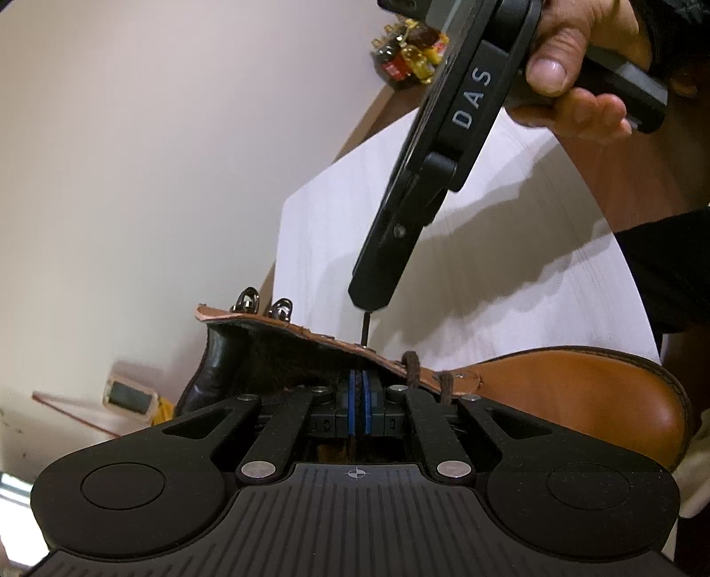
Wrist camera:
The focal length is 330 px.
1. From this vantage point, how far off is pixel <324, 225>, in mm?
about 435 millimetres
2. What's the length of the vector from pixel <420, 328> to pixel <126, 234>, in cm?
about 143.1 centimetres
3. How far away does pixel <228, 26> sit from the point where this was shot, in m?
about 1.090 metres
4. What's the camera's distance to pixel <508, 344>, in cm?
about 21.7 centimetres
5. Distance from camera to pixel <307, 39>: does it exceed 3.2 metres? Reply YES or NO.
NO
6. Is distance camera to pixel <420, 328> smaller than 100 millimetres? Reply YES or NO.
NO
